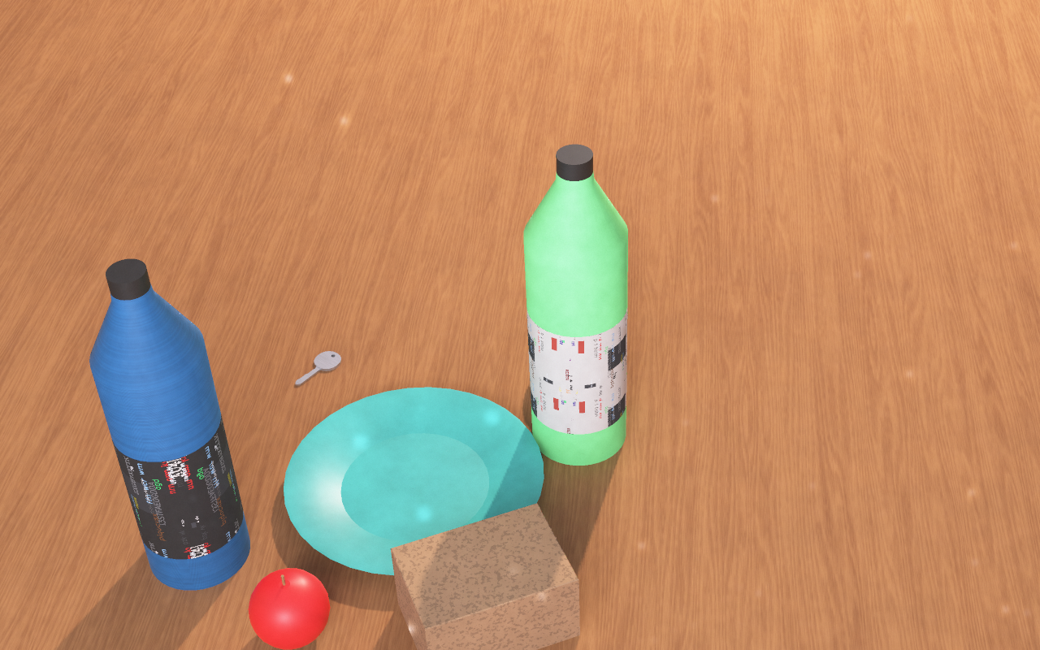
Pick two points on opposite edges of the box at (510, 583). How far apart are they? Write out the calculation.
Physical size: about 14.0 cm
Edge pixels: (404, 617), (570, 565)
Size in the image = sqrt((570 - 404)^2 + (617 - 565)^2) = 174 px
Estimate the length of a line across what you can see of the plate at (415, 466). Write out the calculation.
Physical size: about 23.1 cm
Edge pixels: (296, 527), (516, 416)
Size in the image = sqrt((516 - 296)^2 + (527 - 416)^2) = 246 px
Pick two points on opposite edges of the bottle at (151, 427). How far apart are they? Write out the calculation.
Physical size: about 8.6 cm
Edge pixels: (111, 437), (220, 410)
Size in the image = sqrt((220 - 111)^2 + (437 - 410)^2) = 112 px
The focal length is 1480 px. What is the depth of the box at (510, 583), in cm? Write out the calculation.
Depth = focal length * physical size / size in the image = 1480 * 14.0 / 174 = 119.1 cm
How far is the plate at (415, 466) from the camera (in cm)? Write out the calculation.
Depth = focal length * physical size / size in the image = 1480 * 23.1 / 246 = 139.0 cm
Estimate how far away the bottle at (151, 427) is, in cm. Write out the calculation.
Depth = focal length * physical size / size in the image = 1480 * 8.6 / 112 = 113.6 cm
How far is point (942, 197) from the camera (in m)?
1.660
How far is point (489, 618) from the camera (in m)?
1.157
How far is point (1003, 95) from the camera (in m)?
1.818
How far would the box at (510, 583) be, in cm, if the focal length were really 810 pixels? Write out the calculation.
Depth = focal length * physical size / size in the image = 810 * 14.0 / 174 = 65.2 cm
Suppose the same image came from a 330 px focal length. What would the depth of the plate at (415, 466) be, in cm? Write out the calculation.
Depth = focal length * physical size / size in the image = 330 * 23.1 / 246 = 31.0 cm
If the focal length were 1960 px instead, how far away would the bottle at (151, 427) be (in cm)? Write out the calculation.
Depth = focal length * physical size / size in the image = 1960 * 8.6 / 112 = 150.5 cm
